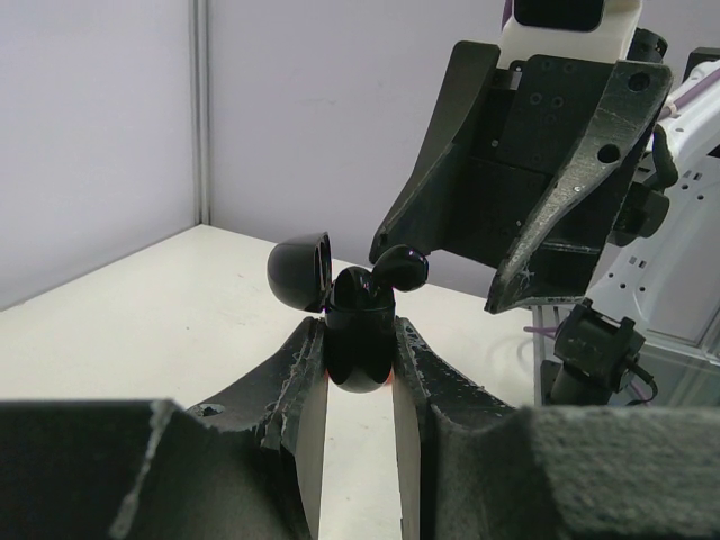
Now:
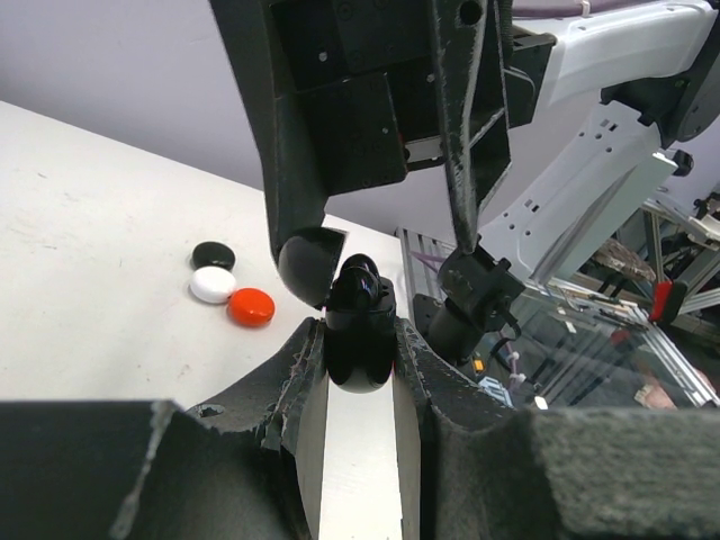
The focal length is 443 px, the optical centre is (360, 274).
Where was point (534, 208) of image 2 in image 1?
[641, 264]
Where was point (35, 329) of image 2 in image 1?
[227, 378]
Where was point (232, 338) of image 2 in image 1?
hidden
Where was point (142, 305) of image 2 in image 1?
hidden
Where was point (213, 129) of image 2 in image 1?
[361, 231]
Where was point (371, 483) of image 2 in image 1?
hidden
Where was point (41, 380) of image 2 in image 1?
hidden
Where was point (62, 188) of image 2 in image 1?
[252, 283]
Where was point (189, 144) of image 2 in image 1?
[343, 245]
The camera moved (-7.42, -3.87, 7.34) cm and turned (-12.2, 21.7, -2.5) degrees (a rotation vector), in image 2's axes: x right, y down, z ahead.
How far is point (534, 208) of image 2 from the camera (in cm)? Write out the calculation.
Same point in image 1: (641, 264)
Lens distortion: small
Corrected for the turn = (641, 264) rotated by (12.2, -21.7, 2.5) degrees = (449, 183)
Disparity in x = 449 - 534 = -85 px
Pixels from centre = 449 - 360 = 89 px
Depth = (focal length * move right - pixels from centre * move ahead) / disparity = (443 * (-7.42) - 89 * 7.34) / (-85) = (-3287.06 - 653.26) / (-85) = -3940.32 / (-85) = 46.4 cm
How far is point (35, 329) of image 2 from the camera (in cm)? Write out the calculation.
Same point in image 1: (227, 378)
Lens distortion: small
Corrected for the turn = (227, 378) rotated by (12.2, -21.7, 2.5) degrees = (13, 281)
Disparity in y = 281 - 329 = -48 px
Pixels from centre = 281 - 274 = 7 px
Depth = (focal length * move down - pixels from centre * move ahead) / disparity = (443 * (-3.87) - 7 * 7.34) / (-48) = (-1714.41 - 51.38) / (-48) = -1765.79 / (-48) = 36.8 cm
